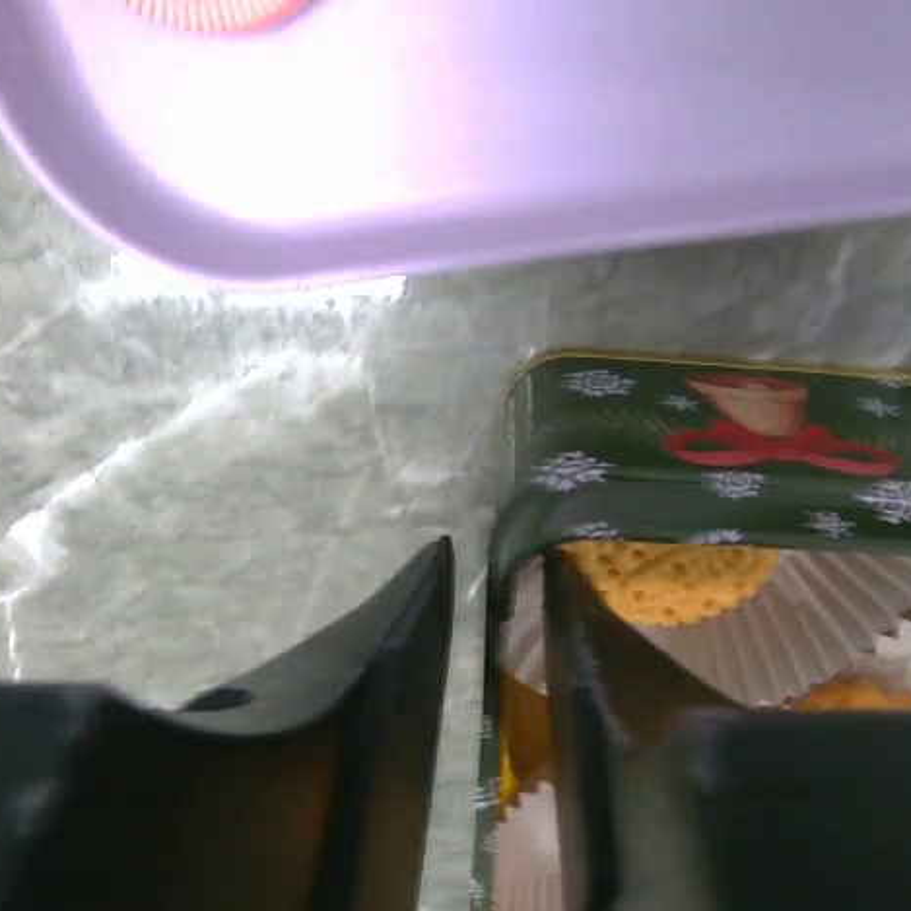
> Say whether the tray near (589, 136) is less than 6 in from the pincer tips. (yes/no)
yes
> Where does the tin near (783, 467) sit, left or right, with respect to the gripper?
From what I can see, right.
